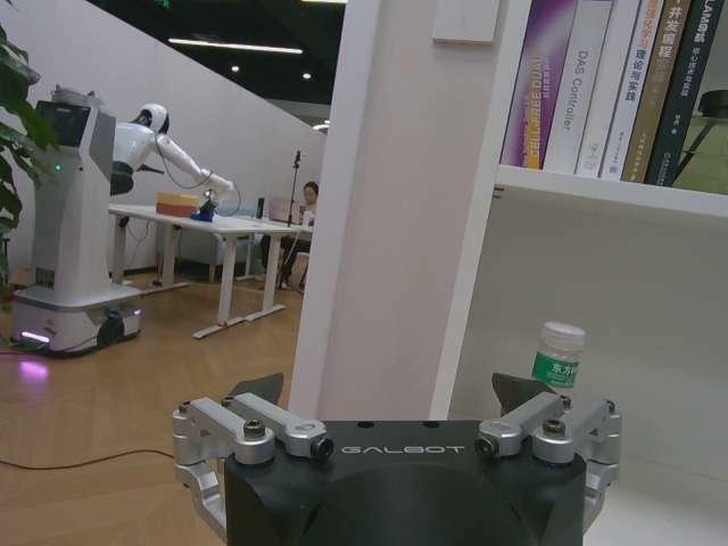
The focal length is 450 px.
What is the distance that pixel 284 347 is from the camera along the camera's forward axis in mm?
3023

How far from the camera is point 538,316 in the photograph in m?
0.639

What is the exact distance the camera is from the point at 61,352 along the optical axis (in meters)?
2.268

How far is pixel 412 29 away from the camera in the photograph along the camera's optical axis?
0.647 m

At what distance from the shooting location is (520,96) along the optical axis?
0.448 metres

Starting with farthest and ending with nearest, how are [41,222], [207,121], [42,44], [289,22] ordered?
1. [289,22]
2. [207,121]
3. [42,44]
4. [41,222]

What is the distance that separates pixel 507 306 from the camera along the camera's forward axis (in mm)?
649

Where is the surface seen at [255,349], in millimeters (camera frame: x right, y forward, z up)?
(-708, 2884, -467)

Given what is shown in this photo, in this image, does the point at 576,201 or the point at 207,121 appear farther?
the point at 207,121

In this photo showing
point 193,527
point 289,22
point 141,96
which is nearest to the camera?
point 193,527

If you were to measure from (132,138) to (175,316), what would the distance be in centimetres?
128.7

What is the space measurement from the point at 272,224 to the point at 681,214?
12.294ft

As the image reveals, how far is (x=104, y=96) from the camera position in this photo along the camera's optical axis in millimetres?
3615

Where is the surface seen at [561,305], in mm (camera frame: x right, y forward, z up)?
(278, 629, -40)

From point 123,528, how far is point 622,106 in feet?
5.168

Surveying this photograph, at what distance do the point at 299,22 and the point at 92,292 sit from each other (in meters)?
5.000

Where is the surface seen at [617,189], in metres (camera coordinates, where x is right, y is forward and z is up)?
(0.218, 0.383, 0.076)

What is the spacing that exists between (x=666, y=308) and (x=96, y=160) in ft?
8.190

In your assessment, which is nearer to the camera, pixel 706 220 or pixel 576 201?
pixel 706 220

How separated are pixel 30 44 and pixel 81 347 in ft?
7.388

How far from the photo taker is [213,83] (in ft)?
15.700

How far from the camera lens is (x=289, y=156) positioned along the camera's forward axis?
6.239 m

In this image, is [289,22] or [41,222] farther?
[289,22]
